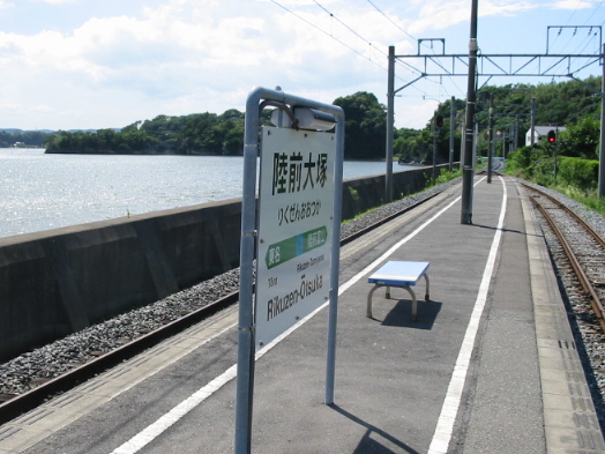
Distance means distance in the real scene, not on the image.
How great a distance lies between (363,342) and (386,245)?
8184 millimetres

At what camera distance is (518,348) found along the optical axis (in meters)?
8.00

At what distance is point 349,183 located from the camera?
82.7 ft

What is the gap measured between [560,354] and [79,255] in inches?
223

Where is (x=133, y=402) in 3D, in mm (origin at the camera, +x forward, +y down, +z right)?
(6057, 1469, -1416)

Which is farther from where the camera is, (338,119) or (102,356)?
(102,356)

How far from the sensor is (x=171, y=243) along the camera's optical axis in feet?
37.7

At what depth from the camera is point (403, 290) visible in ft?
36.3

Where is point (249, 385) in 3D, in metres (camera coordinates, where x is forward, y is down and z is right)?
(4.10, 0.89, -0.30)

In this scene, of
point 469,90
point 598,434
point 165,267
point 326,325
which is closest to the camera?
point 598,434

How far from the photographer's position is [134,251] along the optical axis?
10.2 meters

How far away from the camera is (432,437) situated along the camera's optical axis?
5502mm

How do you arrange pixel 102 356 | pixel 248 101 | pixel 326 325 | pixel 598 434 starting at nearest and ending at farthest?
1. pixel 248 101
2. pixel 598 434
3. pixel 102 356
4. pixel 326 325

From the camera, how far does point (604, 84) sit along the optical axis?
30198mm

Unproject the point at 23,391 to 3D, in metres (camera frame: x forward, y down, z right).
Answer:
(6.45, 1.47, -2.49)

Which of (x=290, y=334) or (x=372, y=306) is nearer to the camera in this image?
(x=290, y=334)

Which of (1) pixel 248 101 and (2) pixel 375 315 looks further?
(2) pixel 375 315

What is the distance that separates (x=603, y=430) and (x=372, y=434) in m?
2.09

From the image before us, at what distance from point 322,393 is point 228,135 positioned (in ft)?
240

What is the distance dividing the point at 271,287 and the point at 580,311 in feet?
25.3

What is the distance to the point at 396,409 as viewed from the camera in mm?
6054

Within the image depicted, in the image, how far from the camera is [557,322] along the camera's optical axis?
9217 millimetres

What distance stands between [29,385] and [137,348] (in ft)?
4.65
